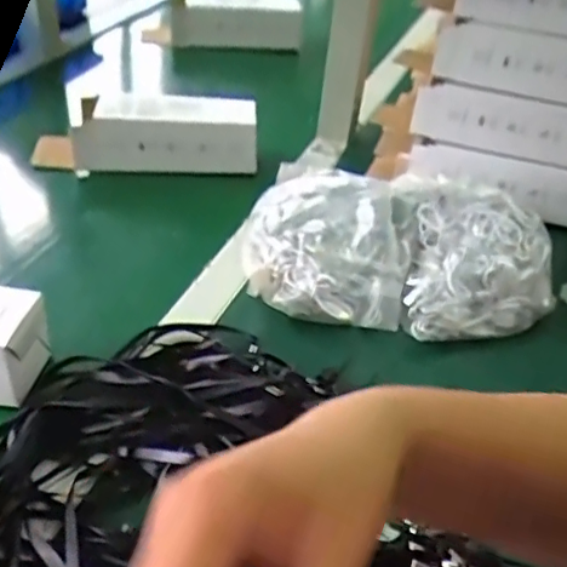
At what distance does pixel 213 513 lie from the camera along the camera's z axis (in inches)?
8.21

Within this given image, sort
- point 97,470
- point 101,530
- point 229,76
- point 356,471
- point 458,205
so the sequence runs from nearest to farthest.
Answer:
point 356,471 → point 101,530 → point 97,470 → point 458,205 → point 229,76

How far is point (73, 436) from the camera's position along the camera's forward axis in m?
0.467

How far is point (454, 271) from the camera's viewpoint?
0.597 meters

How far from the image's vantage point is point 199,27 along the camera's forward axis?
3.431 feet

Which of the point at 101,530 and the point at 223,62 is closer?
the point at 101,530

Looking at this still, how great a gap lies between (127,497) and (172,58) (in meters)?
0.849

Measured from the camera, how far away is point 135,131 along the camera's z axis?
2.420ft

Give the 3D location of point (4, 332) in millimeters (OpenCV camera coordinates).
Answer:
(-191, 34, 467)

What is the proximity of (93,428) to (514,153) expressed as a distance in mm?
495

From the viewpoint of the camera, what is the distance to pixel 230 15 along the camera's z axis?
102.2 centimetres

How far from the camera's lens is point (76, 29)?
1023mm

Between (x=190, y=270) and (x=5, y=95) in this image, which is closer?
(x=190, y=270)

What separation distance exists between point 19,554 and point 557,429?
31.6 centimetres

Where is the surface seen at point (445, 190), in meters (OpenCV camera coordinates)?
(0.158, -0.091, 0.661)

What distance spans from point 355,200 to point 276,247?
0.306ft

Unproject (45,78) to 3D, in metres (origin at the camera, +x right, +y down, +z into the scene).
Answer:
(-0.326, -0.281, 0.943)

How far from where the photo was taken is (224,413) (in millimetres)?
476

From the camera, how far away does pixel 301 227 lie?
62.1 centimetres

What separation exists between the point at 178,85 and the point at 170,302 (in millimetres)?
627

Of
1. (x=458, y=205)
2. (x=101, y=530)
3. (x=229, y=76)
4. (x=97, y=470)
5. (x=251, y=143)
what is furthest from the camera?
(x=229, y=76)

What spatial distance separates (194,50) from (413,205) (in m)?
0.558

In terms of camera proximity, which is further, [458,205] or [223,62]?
[223,62]
